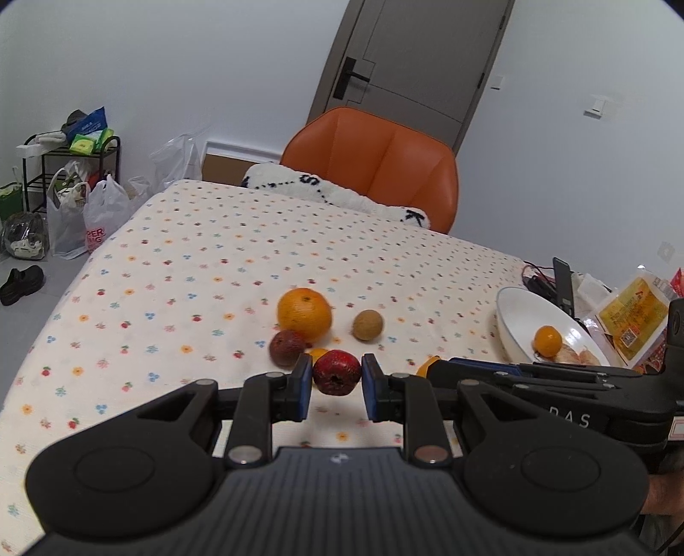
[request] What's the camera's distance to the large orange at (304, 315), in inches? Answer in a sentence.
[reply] From the lens, the large orange at (304, 315) is about 8.9 inches away.
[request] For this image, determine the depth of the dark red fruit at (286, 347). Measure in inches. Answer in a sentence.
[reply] From the viewpoint of this photo, the dark red fruit at (286, 347) is 8.2 inches away.
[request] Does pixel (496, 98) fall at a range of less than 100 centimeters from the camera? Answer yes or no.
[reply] no
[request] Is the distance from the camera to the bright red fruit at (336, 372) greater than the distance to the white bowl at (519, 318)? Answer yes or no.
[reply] no
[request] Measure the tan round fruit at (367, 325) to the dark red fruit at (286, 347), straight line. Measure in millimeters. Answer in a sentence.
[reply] The straight-line distance between the tan round fruit at (367, 325) and the dark red fruit at (286, 347) is 77 millimeters.
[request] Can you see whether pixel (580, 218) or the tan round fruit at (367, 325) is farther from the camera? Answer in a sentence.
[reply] Comparing pixel (580, 218) with the tan round fruit at (367, 325), the object at greater depth is pixel (580, 218).
